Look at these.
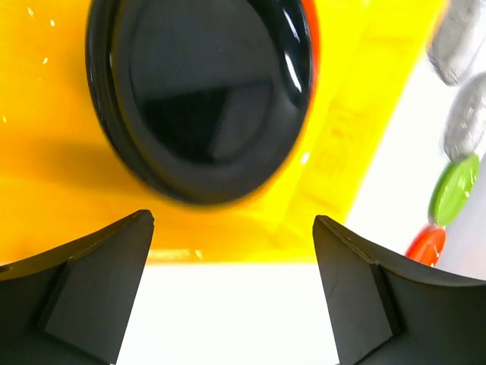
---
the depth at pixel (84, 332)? It's 8.9 centimeters away.
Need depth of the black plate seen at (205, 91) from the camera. 15.6 centimeters.
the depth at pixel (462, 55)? Somewhere near 39.9 centimeters.
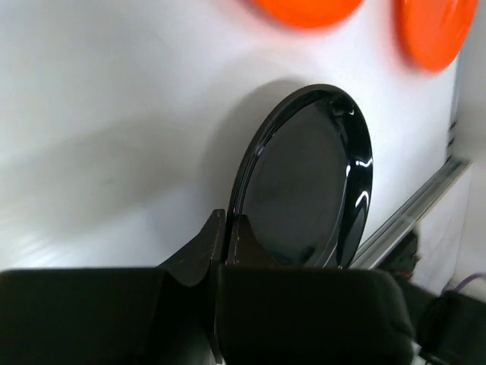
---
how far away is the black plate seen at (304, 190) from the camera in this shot I'd say 21.6 centimeters.
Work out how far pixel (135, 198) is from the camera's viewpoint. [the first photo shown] Its depth is about 19.9 centimeters.
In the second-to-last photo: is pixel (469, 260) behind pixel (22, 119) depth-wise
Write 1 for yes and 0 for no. 1
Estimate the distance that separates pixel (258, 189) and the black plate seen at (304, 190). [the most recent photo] About 4.6 centimeters, straight-line.
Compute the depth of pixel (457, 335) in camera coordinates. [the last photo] It's 28.2 centimeters away.
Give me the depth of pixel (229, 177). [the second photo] The depth is 20.1 centimeters.
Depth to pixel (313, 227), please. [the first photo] The camera is 15.0 centimeters from pixel (313, 227).
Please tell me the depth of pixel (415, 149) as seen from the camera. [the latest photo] Around 37.0 centimeters.
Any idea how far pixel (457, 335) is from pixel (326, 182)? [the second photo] Best guess: 20.8 centimeters.
